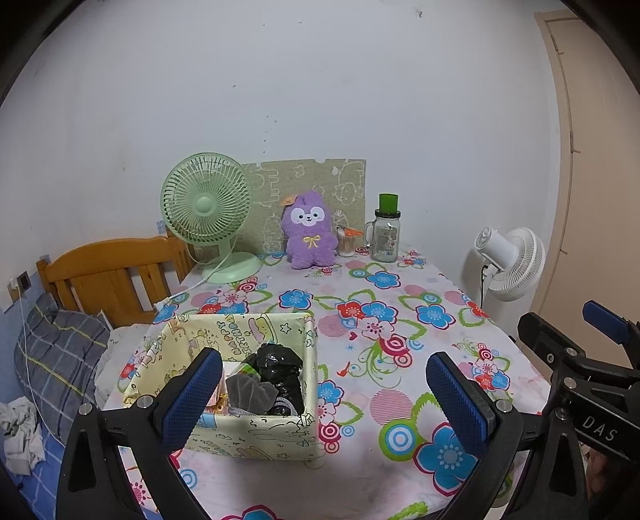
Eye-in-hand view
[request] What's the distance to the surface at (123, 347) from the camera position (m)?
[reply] 0.465 m.
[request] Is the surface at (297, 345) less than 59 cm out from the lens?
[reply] Yes.
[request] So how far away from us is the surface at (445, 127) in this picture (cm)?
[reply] 64.1 cm.
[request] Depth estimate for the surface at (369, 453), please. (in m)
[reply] 0.220 m.
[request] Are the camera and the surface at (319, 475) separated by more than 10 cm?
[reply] Yes.
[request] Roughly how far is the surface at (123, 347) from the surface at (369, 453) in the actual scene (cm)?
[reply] 61.8 cm.
